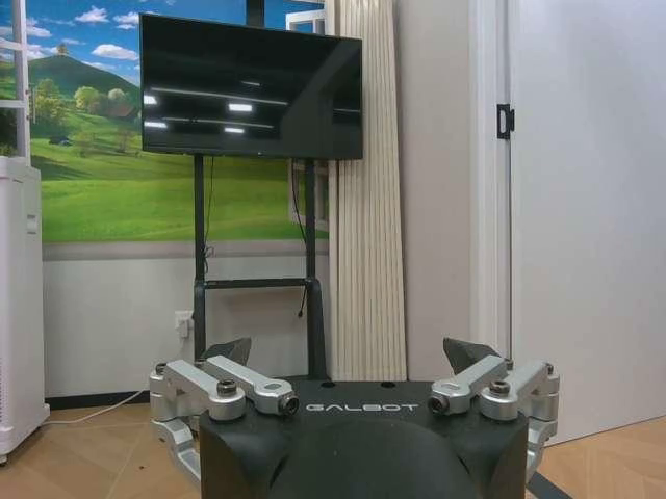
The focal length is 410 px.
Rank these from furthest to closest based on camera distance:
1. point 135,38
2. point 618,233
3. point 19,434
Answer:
point 135,38 > point 618,233 > point 19,434

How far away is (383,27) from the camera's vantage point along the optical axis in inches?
77.30

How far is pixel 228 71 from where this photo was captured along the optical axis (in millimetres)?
1710

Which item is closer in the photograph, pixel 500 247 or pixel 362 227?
pixel 500 247

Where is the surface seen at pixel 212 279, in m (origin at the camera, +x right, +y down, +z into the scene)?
(-0.556, 0.120, 1.974)

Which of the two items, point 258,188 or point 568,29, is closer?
point 568,29

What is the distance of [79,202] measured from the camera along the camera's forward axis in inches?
72.22

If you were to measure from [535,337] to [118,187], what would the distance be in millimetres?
1868

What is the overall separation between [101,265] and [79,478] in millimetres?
904

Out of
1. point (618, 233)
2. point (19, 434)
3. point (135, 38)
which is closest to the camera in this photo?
point (19, 434)

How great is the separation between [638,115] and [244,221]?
5.688 ft

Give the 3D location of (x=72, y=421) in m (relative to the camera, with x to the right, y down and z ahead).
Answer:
(-1.083, 0.709, 1.715)

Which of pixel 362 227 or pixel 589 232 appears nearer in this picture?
pixel 589 232

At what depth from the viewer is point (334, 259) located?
196.4cm

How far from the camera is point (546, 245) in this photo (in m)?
1.476

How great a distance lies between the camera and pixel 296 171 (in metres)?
2.035

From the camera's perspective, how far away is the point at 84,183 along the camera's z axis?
1837mm

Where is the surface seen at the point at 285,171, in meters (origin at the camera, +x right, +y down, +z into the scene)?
(-0.209, -0.416, 2.025)

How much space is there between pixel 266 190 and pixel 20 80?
116.4 cm

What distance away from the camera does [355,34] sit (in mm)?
1950

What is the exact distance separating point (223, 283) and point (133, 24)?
1.272 meters

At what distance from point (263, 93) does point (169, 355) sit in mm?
1283

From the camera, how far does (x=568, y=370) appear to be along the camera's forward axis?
59.30 inches
